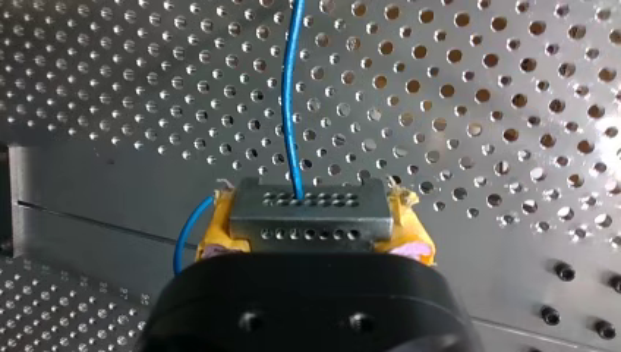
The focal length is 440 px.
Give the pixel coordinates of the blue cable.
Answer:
[287,94]

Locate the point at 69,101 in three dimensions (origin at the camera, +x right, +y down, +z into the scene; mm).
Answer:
(-188, -67, 343)

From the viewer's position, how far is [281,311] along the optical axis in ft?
0.25

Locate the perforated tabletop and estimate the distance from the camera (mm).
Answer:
(513, 110), 272 mm

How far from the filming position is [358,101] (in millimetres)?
300

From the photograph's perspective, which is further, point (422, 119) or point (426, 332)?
point (422, 119)

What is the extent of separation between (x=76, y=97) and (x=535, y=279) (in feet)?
1.17

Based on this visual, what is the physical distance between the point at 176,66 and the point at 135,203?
10.9cm

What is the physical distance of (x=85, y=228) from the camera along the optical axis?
362 mm

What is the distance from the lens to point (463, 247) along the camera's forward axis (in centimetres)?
29.9

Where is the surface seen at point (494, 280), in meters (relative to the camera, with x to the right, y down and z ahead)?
(0.122, 0.062, 0.298)

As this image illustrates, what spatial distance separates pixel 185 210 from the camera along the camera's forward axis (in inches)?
13.06

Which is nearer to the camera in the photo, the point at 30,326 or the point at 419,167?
the point at 419,167

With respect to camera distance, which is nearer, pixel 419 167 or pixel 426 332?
pixel 426 332

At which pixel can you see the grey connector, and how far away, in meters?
[308,211], 0.120 meters

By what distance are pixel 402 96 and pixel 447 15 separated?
0.06 m

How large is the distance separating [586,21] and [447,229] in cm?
14.7

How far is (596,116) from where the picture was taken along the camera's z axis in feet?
0.85

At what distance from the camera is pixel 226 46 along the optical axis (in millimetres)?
318

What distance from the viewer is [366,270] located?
0.09 m
